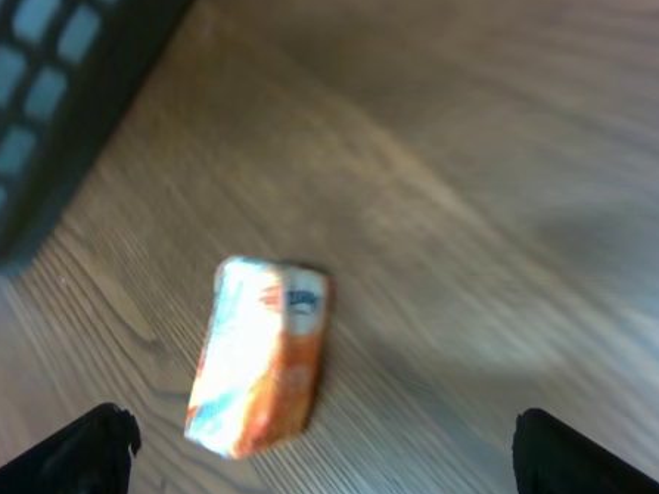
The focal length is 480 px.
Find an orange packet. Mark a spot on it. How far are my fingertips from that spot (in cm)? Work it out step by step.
Where the fingertips would meet: pixel (332, 431), depth ≈ 9.5 cm
Orange packet: pixel (257, 370), depth ≈ 17.7 cm
Forward = object depth - fingertip depth = 17.7 - 9.5 = 8.2 cm
Right of the fingertips ≈ -2.8 cm
Down from the fingertips ≈ 0.8 cm
Distance = sqrt(forward^2 + right^2 + down^2) = sqrt(8.2^2 + (-2.8)^2 + 0.8^2) = 8.7 cm
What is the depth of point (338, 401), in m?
0.213
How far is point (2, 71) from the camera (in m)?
0.231
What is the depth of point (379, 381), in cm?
20.6
